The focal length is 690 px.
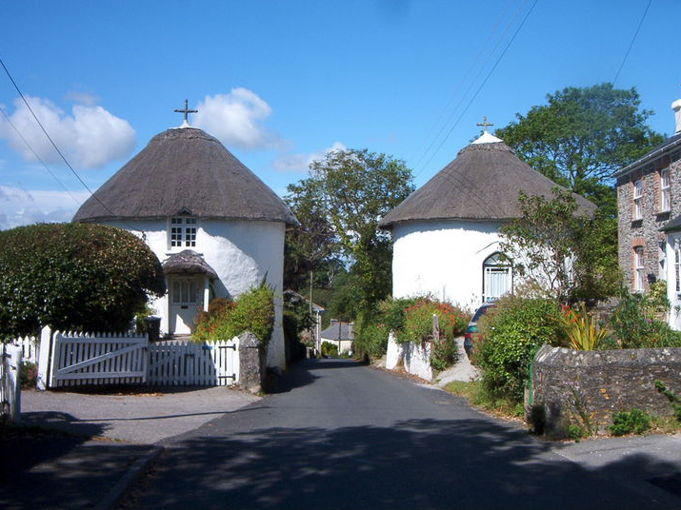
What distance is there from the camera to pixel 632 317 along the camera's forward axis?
426 inches

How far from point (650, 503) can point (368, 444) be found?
160 inches

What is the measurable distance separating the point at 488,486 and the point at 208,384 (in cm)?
1041

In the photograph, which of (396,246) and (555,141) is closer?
(396,246)

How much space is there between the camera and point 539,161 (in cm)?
4490

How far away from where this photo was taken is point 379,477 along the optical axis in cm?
778

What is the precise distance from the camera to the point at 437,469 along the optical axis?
8190 mm

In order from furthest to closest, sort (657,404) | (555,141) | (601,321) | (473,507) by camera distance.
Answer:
(555,141) → (601,321) → (657,404) → (473,507)

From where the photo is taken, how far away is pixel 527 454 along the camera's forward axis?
9.01 m

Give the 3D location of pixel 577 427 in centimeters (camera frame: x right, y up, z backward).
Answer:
(330, -240, -955)

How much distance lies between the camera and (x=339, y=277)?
5716 cm

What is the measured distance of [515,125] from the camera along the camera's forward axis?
47.3 meters

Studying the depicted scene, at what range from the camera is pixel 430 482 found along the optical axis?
752cm

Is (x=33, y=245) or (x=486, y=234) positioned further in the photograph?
(x=486, y=234)

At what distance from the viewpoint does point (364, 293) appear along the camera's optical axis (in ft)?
114

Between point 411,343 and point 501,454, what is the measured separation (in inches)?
593

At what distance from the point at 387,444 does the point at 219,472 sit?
9.00 feet

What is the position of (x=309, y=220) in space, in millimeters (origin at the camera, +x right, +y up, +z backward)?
(-1832, 2025, -39996)

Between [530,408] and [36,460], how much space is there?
23.0ft

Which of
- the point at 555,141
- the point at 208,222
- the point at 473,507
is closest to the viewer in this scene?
the point at 473,507

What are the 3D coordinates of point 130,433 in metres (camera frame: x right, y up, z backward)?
(-3.17, -2.70, -10.39)

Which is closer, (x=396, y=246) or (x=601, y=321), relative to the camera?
(x=601, y=321)

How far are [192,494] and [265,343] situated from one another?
12.0 m
